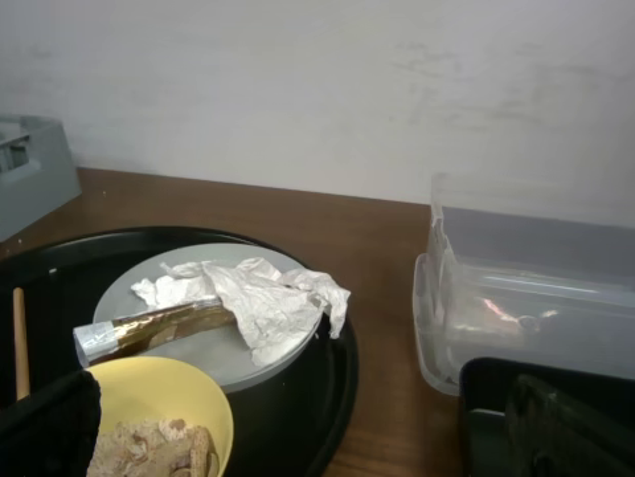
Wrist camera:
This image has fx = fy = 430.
- depth of the spot at <347, 245> (m): 0.501
- range to the spot at <341, 25> (m): 0.524
- the spot at <343, 215> depth value (m): 0.572
- depth to the spot at <222, 270> (m): 0.341
- camera range to the spot at <496, 337> (m): 0.291
